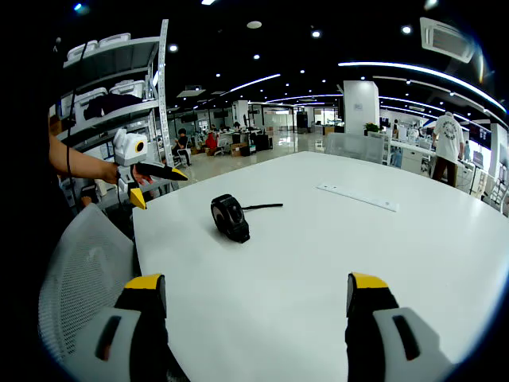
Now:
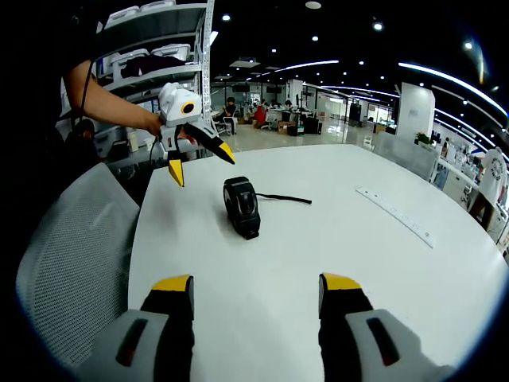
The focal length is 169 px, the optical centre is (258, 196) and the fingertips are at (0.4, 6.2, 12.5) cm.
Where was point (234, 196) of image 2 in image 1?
[224, 210]
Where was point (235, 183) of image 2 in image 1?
[222, 199]
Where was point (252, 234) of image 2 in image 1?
[246, 237]
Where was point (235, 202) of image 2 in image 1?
[227, 214]
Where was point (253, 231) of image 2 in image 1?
[246, 235]
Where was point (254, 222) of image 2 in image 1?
[244, 227]
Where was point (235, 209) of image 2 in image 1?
[227, 220]
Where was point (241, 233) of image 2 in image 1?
[235, 239]
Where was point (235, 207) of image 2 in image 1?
[227, 218]
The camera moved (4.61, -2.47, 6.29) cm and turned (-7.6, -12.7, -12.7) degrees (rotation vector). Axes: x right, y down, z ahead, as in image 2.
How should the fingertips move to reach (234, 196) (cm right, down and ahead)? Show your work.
In image 1: (224, 210)
Lens distortion: small
Corrected for the turn = (224, 210) rotated by (7.6, 12.7, 12.7) degrees = (262, 184)
Shift in x = 262 - 234 = 28 px
Pixels from centre = 262 - 258 = 4 px
Depth = (focal length * move right - pixels from centre * move ahead) / shift = (169 * 4.61 - 4 * 6.29) / 28 = (779.09 - 25.16) / 28 = 753.93 / 28 = 26.9 cm
Right of the camera = (x - centre x) * depth / focal length = (234 - 258) * 26.9 / 169 = -3.8 cm
Down from the camera = (y - centre y) * depth / focal length = (196 - 196) * 26.9 / 169 = 0.0 cm
From the fingertips = (right, down, depth) - fingertips = (-3.8, 0.0, 26.9) - (0.4, 6.2, 12.5) = (-4.2, -6.2, 14.4) cm
Between the fingers? no
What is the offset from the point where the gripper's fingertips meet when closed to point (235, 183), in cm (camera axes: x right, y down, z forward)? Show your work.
In image 1: (222, 199)
Lens distortion: small
Corrected for the turn = (222, 199) rotated by (7.6, 12.7, 12.7) degrees = (262, 173)
Shift in x = 262 - 235 = 27 px
Pixels from centre = 262 - 258 = 4 px
Depth = (focal length * move right - pixels from centre * move ahead) / shift = (169 * 4.61 - 4 * 6.29) / 27 = (779.09 - 25.16) / 27 = 753.93 / 27 = 27.9 cm
Right of the camera ≈ -3.7 cm
Down from the camera ≈ -2.3 cm
From the fingertips = (right, down, depth) - fingertips = (-3.7, -2.3, 27.9) - (0.4, 6.2, 12.5) = (-4.1, -8.5, 15.4) cm
Between the fingers? no
